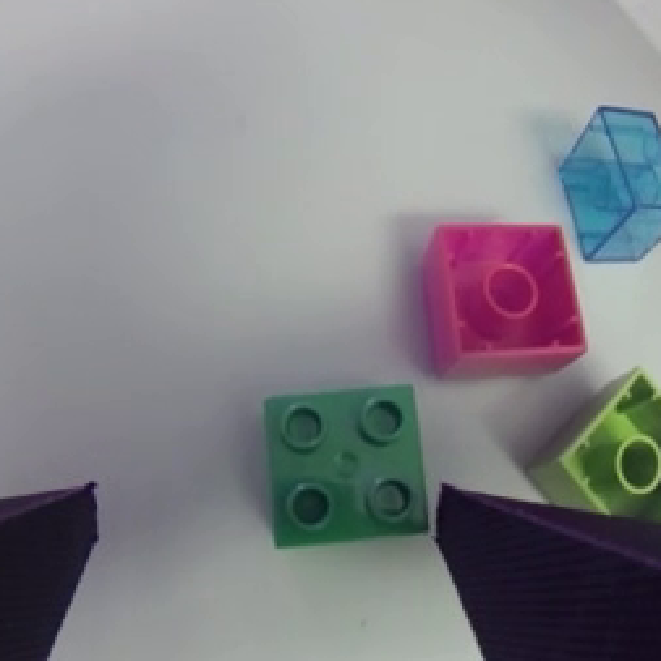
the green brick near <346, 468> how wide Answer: 3.1 centimeters
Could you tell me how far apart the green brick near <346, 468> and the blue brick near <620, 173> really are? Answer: 9.9 centimeters
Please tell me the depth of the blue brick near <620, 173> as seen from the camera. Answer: 12.5 centimeters
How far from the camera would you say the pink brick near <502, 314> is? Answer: 12.3 centimeters
